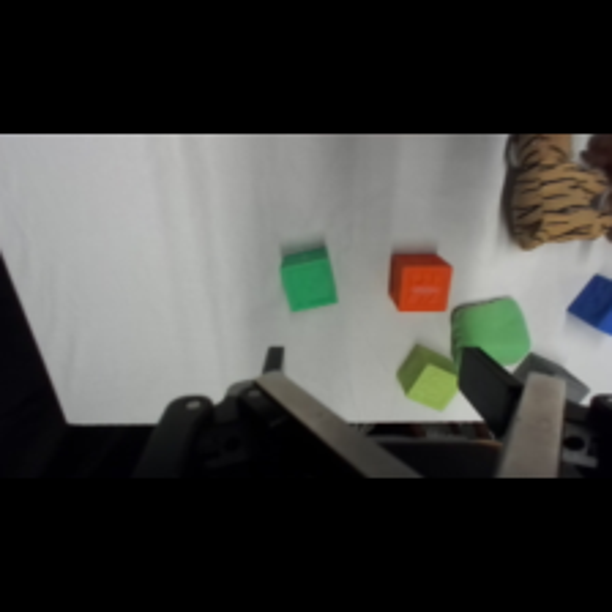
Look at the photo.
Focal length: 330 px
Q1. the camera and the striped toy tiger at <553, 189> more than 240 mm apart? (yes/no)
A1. Yes

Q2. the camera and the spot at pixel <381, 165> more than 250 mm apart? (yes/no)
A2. Yes

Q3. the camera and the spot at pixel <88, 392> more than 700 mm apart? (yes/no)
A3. No

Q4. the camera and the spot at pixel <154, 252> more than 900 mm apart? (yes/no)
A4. No

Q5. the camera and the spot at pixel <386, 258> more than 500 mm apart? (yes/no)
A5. No

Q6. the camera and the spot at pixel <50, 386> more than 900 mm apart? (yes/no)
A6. No

